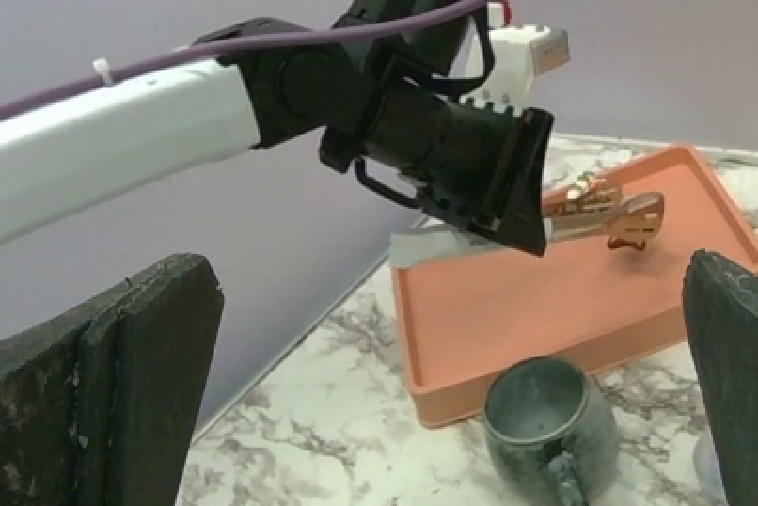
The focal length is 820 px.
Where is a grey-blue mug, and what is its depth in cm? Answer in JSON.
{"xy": [550, 429], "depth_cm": 58.4}
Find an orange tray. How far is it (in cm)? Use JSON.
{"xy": [501, 307], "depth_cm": 79.2}
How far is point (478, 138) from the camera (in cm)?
54.8
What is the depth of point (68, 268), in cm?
75.1
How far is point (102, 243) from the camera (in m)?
0.771
